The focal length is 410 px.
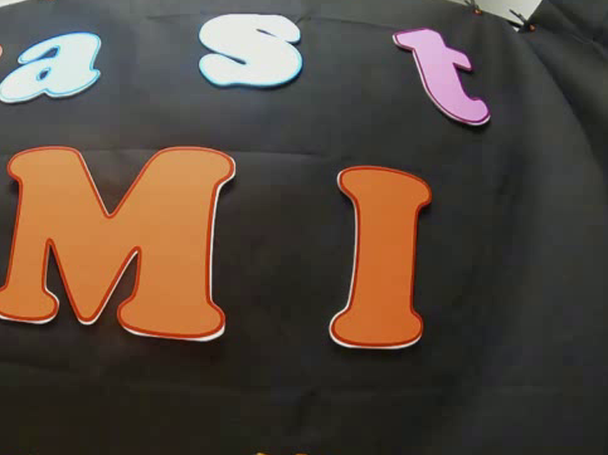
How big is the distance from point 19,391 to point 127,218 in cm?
34.3

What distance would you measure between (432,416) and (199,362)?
1.280ft

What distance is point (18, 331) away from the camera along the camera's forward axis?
1.475ft

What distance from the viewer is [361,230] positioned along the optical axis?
593 millimetres

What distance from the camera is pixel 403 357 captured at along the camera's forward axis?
569mm

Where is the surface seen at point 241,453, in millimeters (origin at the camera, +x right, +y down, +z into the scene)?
(-65, 364, 495)

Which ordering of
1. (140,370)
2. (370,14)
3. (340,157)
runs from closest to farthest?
(140,370) → (340,157) → (370,14)

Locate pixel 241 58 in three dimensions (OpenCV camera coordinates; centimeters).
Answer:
(-8.4, -34.4, 66.5)

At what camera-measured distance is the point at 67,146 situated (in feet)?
1.78

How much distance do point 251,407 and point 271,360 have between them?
0.08 metres

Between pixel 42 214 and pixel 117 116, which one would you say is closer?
pixel 42 214

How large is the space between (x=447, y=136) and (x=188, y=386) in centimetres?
63.6

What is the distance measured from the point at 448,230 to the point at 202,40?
1.843 feet

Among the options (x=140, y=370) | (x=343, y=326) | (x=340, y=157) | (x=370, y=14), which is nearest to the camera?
(x=140, y=370)

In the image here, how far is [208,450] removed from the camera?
0.48 m

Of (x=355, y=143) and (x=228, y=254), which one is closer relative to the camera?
(x=228, y=254)

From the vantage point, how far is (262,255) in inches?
21.75

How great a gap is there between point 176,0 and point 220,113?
0.38 metres

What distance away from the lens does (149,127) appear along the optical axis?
1.907 ft

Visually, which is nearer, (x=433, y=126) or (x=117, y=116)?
(x=117, y=116)

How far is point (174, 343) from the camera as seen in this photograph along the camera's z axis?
0.50 m

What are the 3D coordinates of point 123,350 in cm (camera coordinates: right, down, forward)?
(-23.8, 19.0, 48.3)

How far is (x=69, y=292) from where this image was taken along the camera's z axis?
47.7 centimetres
